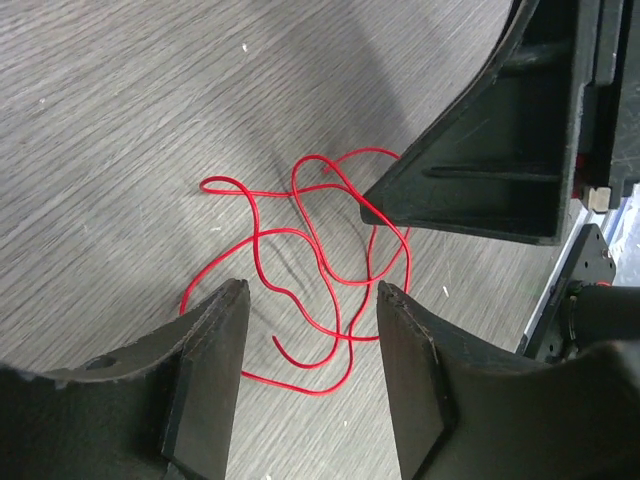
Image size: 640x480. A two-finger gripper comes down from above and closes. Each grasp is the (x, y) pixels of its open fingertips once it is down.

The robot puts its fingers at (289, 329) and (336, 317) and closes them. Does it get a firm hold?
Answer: No

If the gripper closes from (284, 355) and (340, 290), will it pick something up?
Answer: Yes

